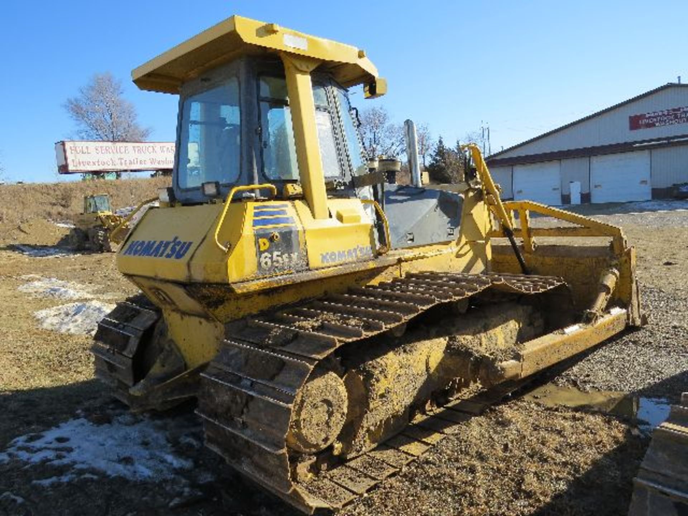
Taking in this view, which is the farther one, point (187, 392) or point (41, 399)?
point (41, 399)

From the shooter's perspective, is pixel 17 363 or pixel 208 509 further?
pixel 17 363

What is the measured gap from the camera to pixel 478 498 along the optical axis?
3.43m

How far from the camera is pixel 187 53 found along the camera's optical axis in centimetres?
395

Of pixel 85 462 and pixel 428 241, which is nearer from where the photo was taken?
pixel 85 462

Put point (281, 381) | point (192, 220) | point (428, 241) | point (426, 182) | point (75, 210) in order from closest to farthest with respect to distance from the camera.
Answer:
1. point (281, 381)
2. point (192, 220)
3. point (428, 241)
4. point (426, 182)
5. point (75, 210)

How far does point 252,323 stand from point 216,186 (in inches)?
37.3

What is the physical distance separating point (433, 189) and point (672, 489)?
3610 mm

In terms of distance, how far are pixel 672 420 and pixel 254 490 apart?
2.50m

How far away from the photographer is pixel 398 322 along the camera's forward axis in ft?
11.3

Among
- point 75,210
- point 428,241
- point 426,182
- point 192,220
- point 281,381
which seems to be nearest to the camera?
point 281,381

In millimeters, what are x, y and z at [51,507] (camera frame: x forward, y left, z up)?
(3621, 1865, -1591)

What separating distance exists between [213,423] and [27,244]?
90.3ft

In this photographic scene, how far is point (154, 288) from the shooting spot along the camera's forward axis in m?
4.29

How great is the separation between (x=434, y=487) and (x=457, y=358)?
106 cm

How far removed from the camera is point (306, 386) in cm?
327

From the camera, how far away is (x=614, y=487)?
344 cm

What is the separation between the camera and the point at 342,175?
14.2ft

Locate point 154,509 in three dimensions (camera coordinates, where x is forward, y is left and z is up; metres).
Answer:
(3.59, 1.20, -1.58)

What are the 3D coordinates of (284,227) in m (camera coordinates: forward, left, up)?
(3.61, 0.38, 0.19)

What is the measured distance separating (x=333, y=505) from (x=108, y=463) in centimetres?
191

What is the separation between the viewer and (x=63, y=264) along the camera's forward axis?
19.6m

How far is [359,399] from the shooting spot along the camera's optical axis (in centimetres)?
375
